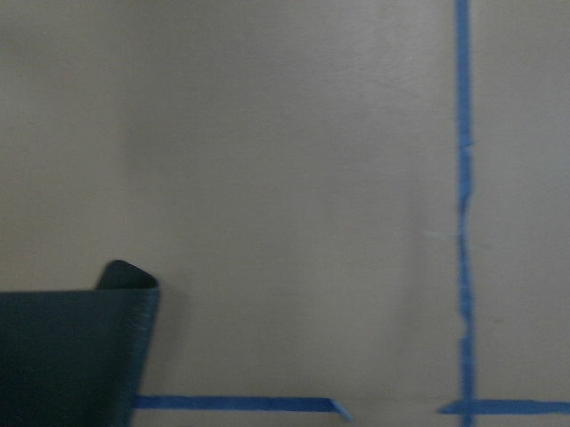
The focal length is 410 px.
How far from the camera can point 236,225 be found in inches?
11.72

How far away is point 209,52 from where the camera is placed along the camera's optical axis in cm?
31.1

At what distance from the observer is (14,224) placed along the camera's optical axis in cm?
31.2

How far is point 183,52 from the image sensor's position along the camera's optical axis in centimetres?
31.1

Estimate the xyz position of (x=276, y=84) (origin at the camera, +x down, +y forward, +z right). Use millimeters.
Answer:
(-95, 304, -7)

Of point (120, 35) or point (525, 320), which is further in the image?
point (120, 35)

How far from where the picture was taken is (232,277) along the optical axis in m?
0.295

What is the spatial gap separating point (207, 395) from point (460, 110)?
270 mm

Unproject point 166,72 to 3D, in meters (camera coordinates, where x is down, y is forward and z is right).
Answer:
(-0.106, 0.311, -0.090)

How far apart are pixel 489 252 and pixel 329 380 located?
141 millimetres

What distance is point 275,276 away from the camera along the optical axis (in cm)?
29.3

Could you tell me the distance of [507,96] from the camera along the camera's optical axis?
28.9cm

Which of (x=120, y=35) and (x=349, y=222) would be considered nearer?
(x=349, y=222)

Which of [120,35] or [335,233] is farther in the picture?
[120,35]

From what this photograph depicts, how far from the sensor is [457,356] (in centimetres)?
27.8

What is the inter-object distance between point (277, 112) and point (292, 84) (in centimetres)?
2.4

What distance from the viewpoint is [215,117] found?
0.305 metres

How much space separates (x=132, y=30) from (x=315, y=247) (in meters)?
0.217

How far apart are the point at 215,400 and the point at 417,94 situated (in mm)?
260

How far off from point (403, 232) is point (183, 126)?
0.583 ft

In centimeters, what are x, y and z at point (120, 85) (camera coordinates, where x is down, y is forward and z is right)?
(-9.6, 31.3, -12.6)
